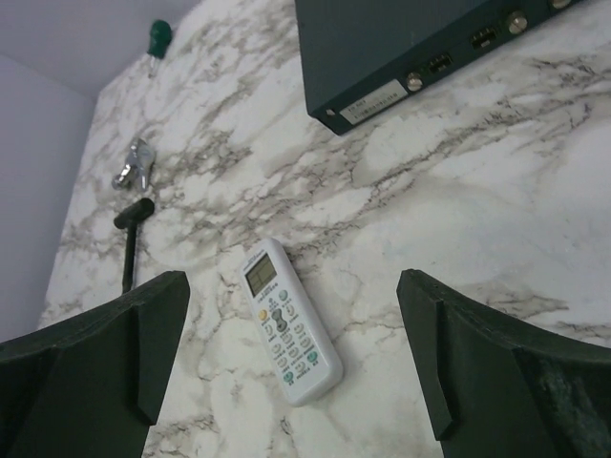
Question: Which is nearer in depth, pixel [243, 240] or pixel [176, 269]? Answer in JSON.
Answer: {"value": "pixel [243, 240]"}

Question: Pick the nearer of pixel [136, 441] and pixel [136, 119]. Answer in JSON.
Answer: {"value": "pixel [136, 441]"}

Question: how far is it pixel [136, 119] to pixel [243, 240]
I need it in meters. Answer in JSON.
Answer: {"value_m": 0.411}

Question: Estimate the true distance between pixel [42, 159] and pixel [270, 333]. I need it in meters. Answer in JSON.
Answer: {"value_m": 0.748}

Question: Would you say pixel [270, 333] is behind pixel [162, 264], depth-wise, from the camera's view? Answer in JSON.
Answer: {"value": false}

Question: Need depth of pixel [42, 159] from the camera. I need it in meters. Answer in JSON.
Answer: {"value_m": 0.769}

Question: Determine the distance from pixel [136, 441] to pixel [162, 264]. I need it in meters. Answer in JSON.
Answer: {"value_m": 0.372}

